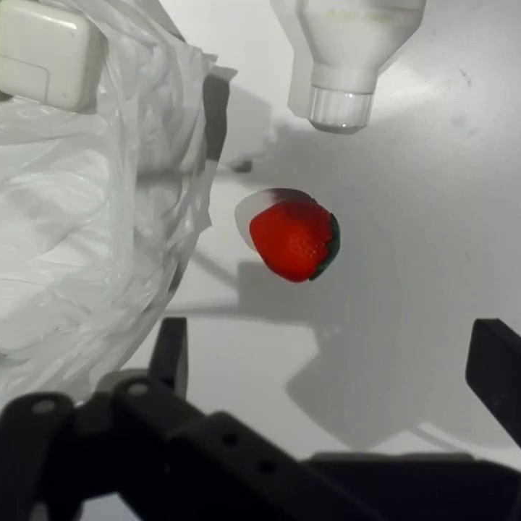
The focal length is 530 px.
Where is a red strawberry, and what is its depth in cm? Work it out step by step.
Pixel: (294, 229)
Edge pixels: (276, 204), (321, 273)
Span in the image = √((321 − 276)² + (273 − 204)²) = 82 px
Actual span ≈ 4.5 cm
Distance from the camera = focal length × actual span / span in the image = 530 × 4.5 / 82 = 29.1 cm
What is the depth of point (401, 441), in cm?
39.5
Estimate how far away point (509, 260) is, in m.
0.33
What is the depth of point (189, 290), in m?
0.34
